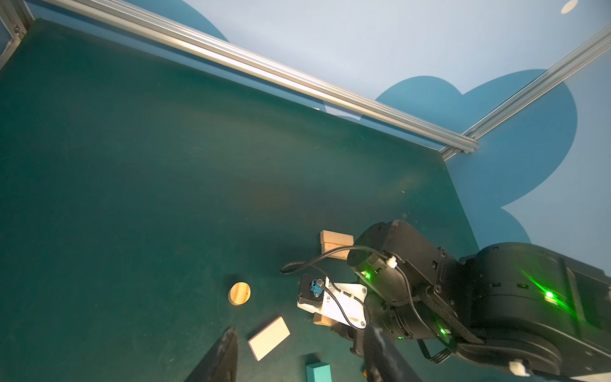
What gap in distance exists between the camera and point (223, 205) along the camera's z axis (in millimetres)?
392

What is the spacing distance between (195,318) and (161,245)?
0.377 feet

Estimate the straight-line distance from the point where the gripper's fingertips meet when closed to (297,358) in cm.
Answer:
30.3

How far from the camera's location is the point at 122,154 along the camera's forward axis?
0.358 meters

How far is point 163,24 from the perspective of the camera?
0.384 meters

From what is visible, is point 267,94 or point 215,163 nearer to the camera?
point 215,163

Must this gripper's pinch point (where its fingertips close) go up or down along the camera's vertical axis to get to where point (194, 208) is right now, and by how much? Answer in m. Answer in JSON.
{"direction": "up", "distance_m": 0.055}

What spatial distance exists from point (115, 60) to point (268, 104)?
0.996 feet

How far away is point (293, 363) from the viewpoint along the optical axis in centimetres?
34.0

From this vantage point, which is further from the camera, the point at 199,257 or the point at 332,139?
the point at 332,139

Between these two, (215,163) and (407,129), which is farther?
(407,129)

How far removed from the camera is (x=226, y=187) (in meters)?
0.408

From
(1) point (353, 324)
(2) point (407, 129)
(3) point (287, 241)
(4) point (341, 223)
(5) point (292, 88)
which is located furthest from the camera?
(2) point (407, 129)

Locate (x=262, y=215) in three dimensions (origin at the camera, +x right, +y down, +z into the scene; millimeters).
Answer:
(-75, 10, 416)

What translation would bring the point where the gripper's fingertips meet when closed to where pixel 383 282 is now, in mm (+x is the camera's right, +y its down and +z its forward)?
(74, 9, 97)

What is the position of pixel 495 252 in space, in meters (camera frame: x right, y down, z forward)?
(0.170, 0.034, 0.187)

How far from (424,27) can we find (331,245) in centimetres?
49.0

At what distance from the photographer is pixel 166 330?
29.3 centimetres

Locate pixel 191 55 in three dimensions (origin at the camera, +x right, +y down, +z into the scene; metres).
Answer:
(-0.237, -0.313, 0.462)

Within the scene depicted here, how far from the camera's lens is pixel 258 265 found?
1.237ft

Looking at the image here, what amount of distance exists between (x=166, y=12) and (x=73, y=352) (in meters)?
0.525

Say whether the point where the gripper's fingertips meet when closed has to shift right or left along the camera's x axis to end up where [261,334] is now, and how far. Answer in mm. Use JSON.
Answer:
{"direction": "left", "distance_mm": 60}

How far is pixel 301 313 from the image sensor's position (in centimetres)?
37.4

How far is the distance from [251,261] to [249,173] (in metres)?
0.167

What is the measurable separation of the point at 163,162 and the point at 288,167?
240 mm

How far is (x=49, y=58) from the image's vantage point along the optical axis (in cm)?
37.1

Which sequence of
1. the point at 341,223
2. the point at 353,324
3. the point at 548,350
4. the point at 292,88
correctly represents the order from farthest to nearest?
the point at 292,88 > the point at 341,223 > the point at 353,324 > the point at 548,350
